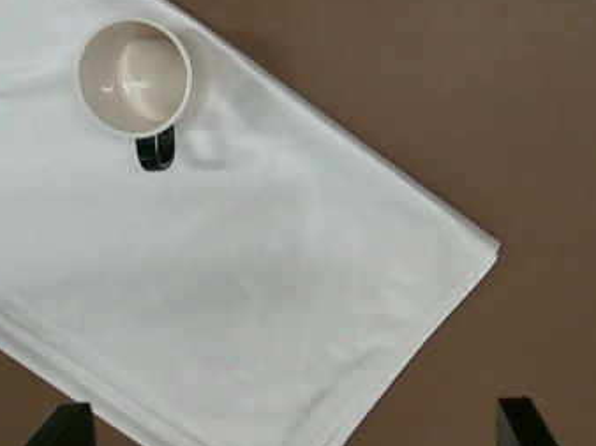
true distance the spot at pixel (394, 83) to the spot at pixel (163, 411) (cm)	33.5
distance from camera to the spot at pixel (256, 321) (cm)	57.7
the spot at pixel (484, 62) z distance from camera (cm)	51.4
closest to lens, the spot at pixel (163, 411) or the spot at pixel (425, 7)	spot at pixel (425, 7)
the spot at pixel (113, 286) z-depth (cm)	58.1
the spot at pixel (394, 83) depth value (cm)	52.9
the spot at pixel (97, 7) distance to camera (cm)	52.8
